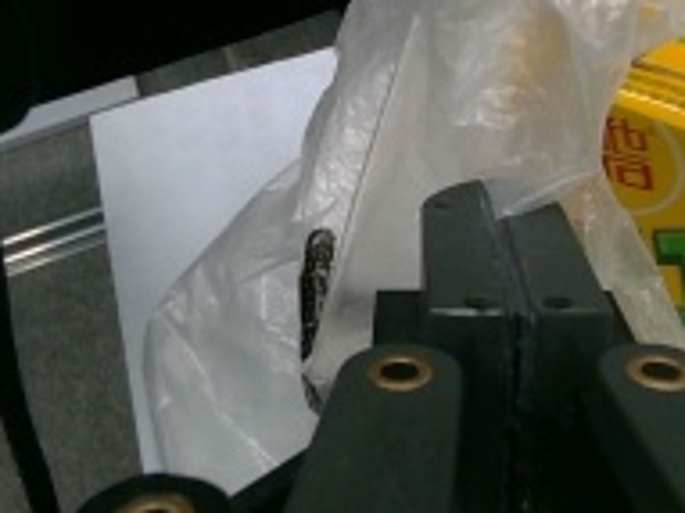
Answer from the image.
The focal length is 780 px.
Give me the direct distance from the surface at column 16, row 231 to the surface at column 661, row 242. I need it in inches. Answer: Approx. 52.4in
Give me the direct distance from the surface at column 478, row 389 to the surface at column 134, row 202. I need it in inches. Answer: Approx. 9.6in
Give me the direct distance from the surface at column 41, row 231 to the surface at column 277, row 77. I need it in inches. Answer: Approx. 43.0in
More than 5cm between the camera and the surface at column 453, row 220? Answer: Yep
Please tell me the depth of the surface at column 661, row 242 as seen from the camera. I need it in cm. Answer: Approx. 15.2cm
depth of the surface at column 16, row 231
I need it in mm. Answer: Approx. 1341mm
